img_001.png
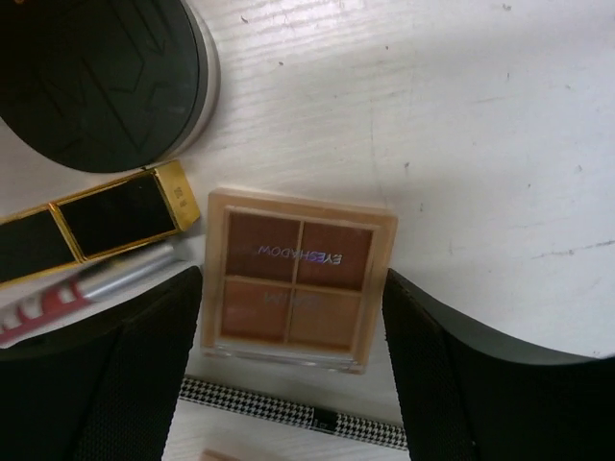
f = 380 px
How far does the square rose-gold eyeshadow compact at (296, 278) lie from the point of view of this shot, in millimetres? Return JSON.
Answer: {"value_mm": 143}
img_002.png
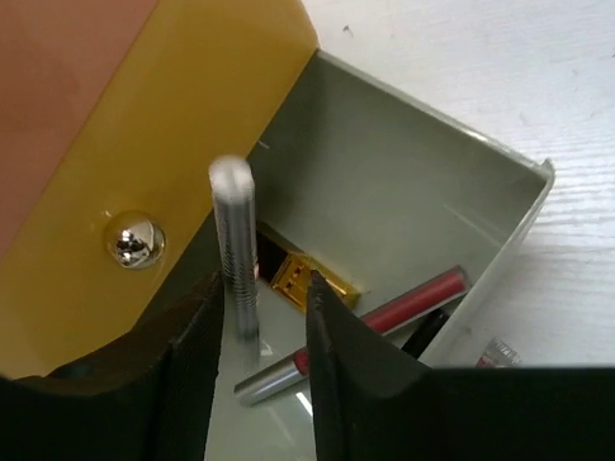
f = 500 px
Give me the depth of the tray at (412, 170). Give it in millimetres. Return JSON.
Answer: {"value_mm": 231}
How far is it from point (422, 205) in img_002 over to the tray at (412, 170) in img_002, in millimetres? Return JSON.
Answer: {"value_mm": 20}
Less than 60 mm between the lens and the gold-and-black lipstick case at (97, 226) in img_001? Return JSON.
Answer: {"value": false}
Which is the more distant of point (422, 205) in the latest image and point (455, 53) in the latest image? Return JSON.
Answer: {"value": "point (455, 53) in the latest image"}
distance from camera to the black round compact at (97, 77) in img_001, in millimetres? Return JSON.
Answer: {"value_mm": 103}
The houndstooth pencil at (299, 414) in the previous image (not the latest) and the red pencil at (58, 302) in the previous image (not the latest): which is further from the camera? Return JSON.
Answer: {"value": "houndstooth pencil"}
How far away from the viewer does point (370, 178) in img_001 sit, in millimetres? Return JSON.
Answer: {"value_mm": 139}
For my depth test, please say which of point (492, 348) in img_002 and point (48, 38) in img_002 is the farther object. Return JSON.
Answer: {"value": "point (492, 348) in img_002"}
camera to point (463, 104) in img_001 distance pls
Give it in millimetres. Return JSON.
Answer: {"value_mm": 132}
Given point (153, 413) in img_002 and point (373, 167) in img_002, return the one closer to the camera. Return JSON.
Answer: {"value": "point (153, 413) in img_002"}
